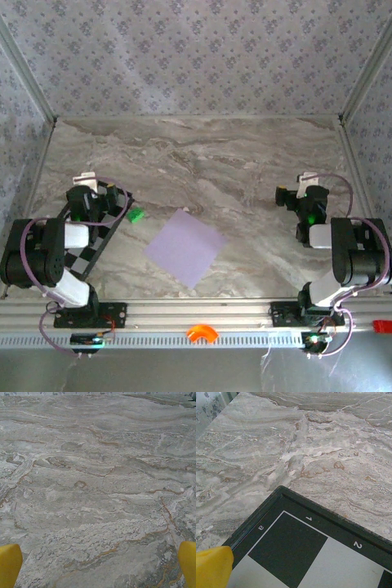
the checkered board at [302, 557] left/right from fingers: 0.8 cm to the left
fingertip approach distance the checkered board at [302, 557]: 1.1 cm
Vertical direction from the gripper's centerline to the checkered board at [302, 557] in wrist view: down
